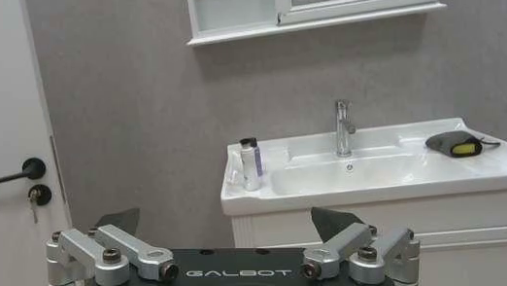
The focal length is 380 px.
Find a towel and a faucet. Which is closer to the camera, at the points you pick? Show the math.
Towel: at (454, 144), depth: about 107.9 cm
Faucet: at (341, 128), depth: about 124.0 cm
Compare the depths: 107.9 < 124.0
Closer: towel
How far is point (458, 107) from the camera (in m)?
1.253
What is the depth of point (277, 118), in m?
1.320
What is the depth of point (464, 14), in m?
1.196
